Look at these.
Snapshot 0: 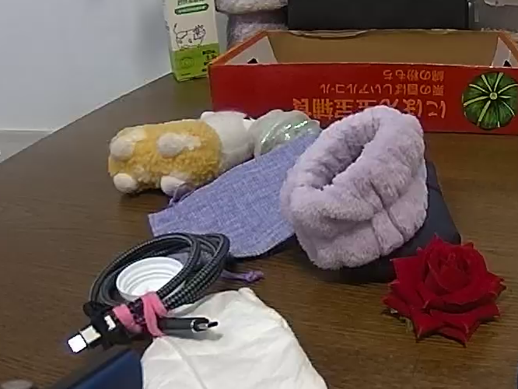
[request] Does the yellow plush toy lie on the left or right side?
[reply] left
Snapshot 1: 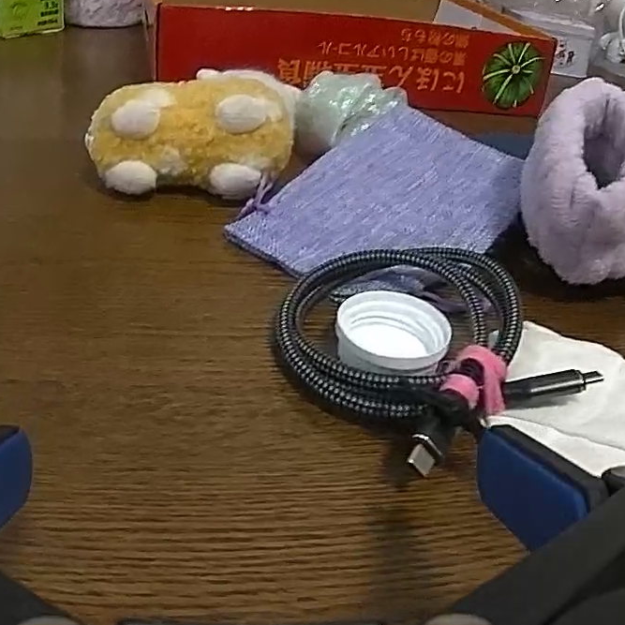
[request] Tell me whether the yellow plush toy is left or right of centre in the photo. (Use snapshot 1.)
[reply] left
